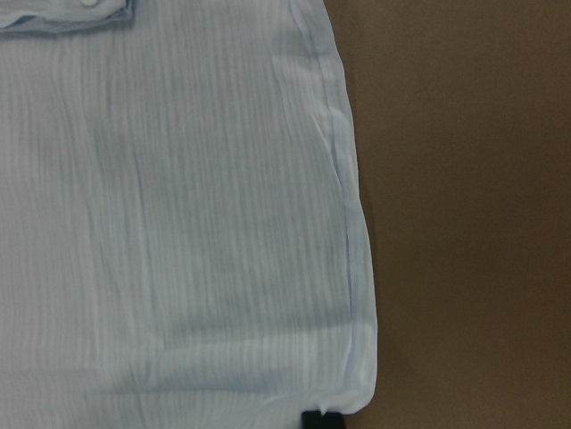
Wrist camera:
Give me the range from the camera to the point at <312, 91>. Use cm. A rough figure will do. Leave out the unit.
23

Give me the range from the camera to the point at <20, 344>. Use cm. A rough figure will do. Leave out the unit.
24

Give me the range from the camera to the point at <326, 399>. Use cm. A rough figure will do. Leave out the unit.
23

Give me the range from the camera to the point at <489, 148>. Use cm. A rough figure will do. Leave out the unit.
23

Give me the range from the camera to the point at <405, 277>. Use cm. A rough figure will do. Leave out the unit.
23

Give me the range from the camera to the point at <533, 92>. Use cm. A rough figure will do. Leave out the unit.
23

